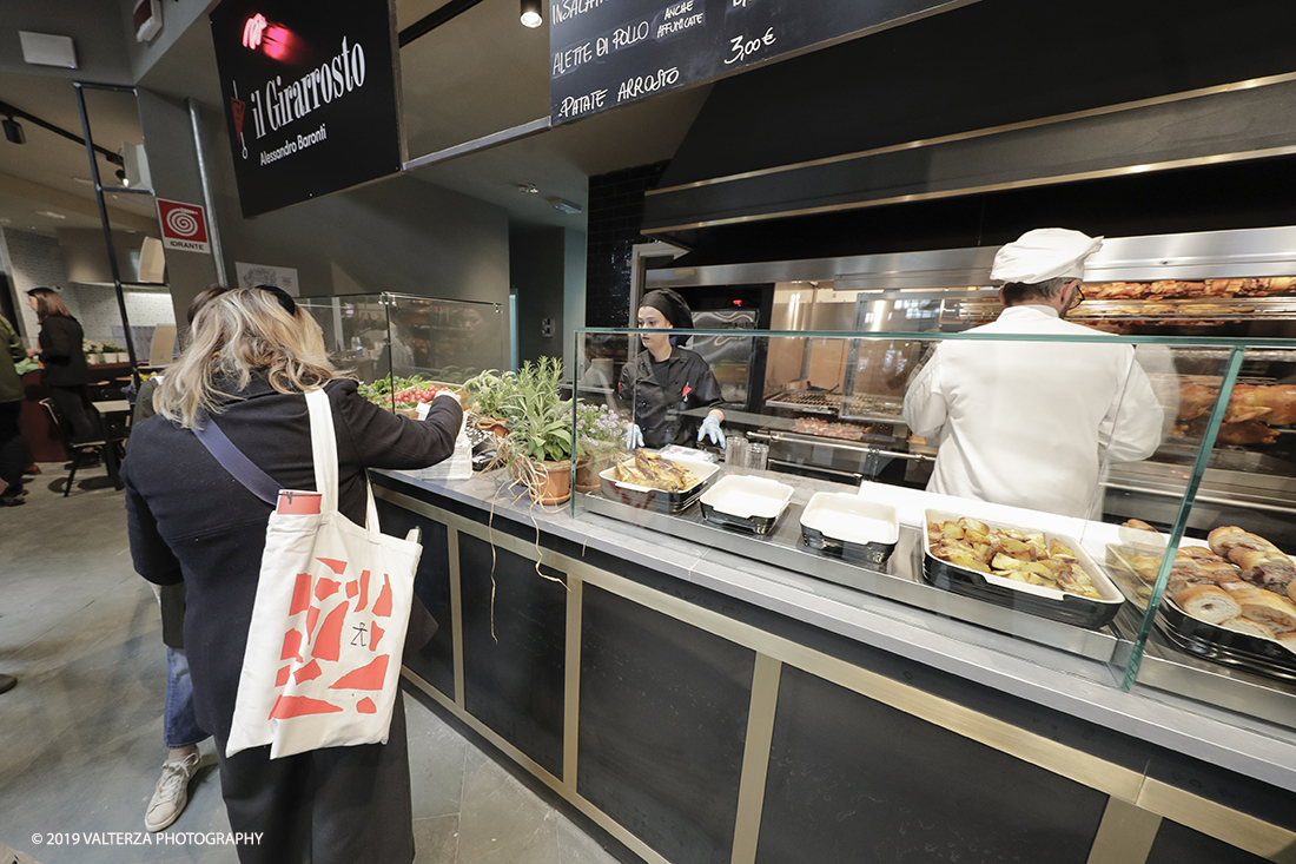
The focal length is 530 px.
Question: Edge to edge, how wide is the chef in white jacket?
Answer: 2.0 ft

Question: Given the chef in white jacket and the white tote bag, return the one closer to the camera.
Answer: the white tote bag

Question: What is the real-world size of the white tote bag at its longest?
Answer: 2.3 ft

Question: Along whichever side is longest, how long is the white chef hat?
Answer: 1.0 ft

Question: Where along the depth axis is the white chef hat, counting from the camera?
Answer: 4.7 ft

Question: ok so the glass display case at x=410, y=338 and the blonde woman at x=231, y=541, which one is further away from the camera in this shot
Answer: the glass display case

